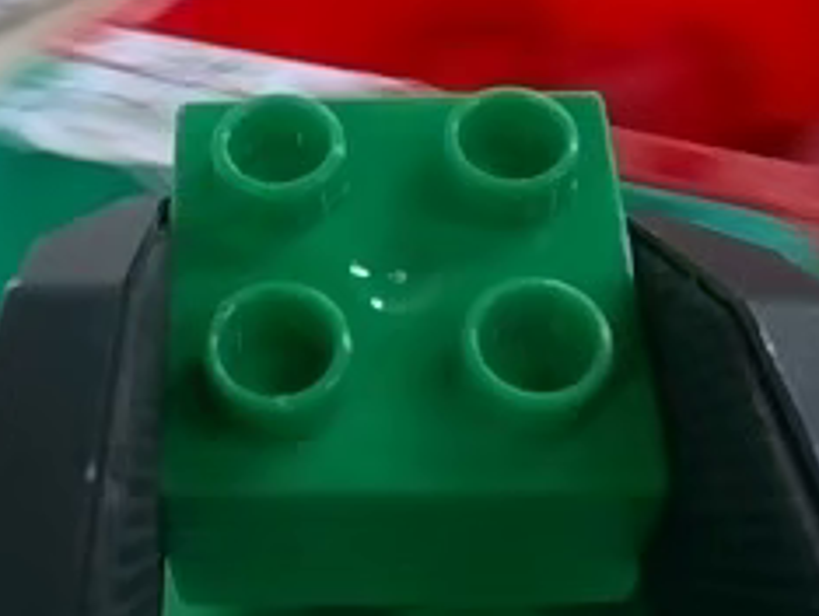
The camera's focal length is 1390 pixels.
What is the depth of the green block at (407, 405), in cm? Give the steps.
Physical size ≈ 3.5 cm
Edges: (407, 96), (407, 603)
Size in the image = 603 - 96 = 507 px
Depth = focal length × physical size / size in the image = 1390 × 3.5 / 507 = 9.6 cm
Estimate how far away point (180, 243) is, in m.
0.095
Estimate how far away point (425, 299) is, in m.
0.091
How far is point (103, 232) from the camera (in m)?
0.089
